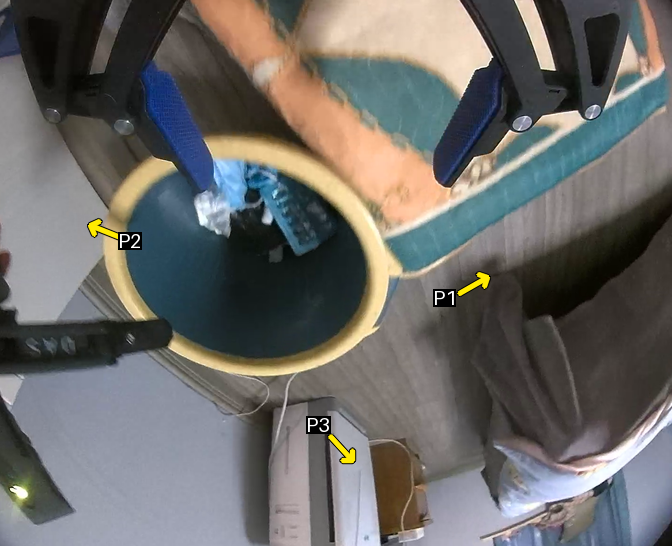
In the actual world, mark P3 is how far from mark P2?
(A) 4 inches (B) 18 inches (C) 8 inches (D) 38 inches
(D) 38 inches
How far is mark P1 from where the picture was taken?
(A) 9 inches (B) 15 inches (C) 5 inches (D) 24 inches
(D) 24 inches
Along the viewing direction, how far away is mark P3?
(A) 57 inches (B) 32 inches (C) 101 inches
(B) 32 inches
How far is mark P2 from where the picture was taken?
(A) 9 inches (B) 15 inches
(B) 15 inches
